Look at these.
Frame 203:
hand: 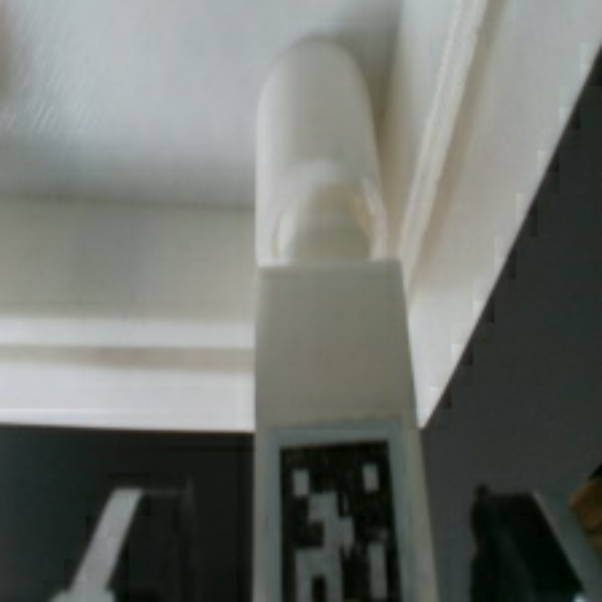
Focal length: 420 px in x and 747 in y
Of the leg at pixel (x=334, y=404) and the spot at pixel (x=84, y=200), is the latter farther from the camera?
Yes.
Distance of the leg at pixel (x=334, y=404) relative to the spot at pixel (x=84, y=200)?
0.094 meters.
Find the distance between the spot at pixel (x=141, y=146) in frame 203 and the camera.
0.121 meters.
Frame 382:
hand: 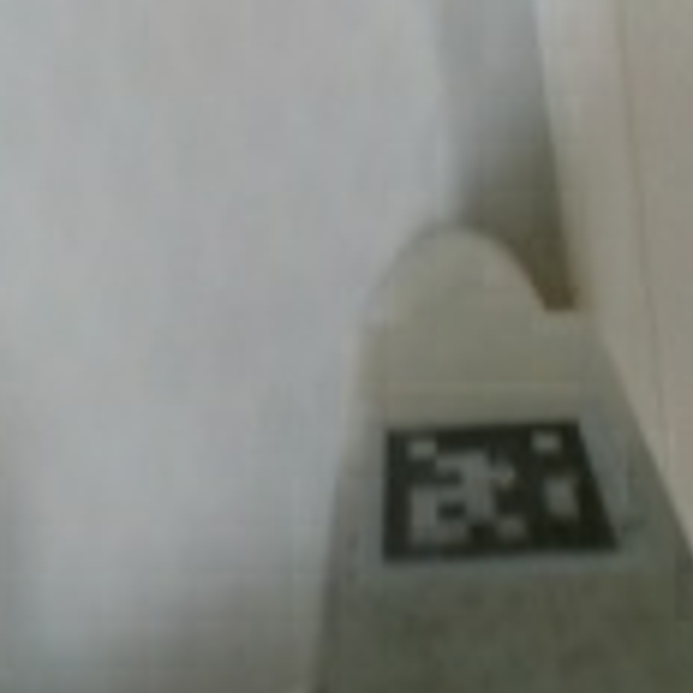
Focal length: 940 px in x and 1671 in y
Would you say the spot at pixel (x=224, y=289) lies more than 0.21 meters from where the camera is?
No.
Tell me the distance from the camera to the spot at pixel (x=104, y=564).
0.154 meters.
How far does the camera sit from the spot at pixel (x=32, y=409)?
0.151 meters.
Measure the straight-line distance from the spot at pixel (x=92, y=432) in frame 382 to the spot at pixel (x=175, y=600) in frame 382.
0.020 meters.
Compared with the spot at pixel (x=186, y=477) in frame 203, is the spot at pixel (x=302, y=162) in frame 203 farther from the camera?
No.
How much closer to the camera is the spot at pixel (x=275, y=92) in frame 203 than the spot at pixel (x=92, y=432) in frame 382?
0.042 meters.
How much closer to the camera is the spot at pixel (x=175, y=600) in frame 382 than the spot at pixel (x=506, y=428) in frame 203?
0.061 meters.
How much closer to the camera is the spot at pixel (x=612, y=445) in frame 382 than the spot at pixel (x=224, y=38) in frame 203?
0.022 meters.
